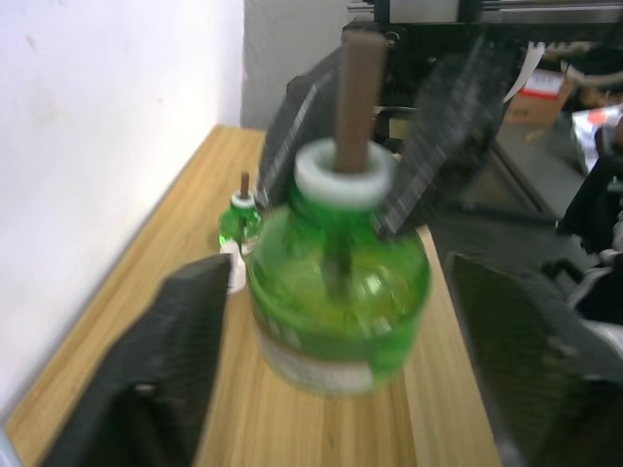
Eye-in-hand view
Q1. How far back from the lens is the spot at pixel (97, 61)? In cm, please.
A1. 26.6

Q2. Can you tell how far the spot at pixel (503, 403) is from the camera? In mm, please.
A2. 75

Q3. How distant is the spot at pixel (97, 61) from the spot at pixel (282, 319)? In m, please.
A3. 0.266

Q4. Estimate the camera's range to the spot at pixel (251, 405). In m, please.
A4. 0.256

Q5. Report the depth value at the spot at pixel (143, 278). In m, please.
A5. 0.319

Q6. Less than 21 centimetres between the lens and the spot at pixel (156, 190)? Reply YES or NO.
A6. NO

